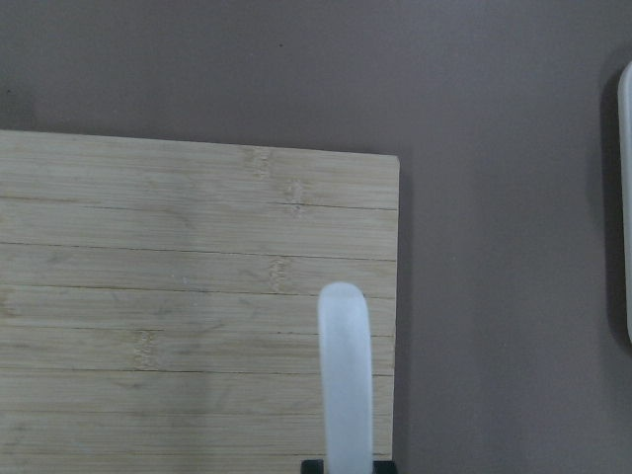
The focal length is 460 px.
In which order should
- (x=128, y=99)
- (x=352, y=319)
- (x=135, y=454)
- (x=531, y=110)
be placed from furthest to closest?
1. (x=531, y=110)
2. (x=128, y=99)
3. (x=135, y=454)
4. (x=352, y=319)

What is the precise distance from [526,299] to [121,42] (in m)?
0.303

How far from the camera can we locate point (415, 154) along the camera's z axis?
29.7 cm

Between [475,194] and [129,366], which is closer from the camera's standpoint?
[129,366]

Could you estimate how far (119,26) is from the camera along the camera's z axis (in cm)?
28.4

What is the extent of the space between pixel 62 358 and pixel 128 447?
61mm

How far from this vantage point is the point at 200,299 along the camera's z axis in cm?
26.1

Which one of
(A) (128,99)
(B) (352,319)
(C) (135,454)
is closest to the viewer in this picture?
(B) (352,319)

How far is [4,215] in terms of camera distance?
0.254 meters

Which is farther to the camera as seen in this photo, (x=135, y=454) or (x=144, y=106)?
(x=144, y=106)

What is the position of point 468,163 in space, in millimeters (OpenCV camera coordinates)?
(99, -50, 300)

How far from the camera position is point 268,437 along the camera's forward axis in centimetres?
25.9

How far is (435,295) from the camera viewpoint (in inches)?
11.46

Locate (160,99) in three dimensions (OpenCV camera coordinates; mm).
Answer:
(-96, -87, 283)

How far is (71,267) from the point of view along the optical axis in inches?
10.05

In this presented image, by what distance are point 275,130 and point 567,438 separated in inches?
10.67

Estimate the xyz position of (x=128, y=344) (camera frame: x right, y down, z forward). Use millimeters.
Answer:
(-104, 58, 255)

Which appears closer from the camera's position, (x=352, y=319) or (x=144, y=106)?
(x=352, y=319)

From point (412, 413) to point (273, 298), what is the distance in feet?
0.370

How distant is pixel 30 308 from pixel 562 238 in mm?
326

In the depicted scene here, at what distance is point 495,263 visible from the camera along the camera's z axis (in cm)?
29.7

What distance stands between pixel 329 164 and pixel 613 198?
0.644 ft

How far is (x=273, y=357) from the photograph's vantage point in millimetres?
263
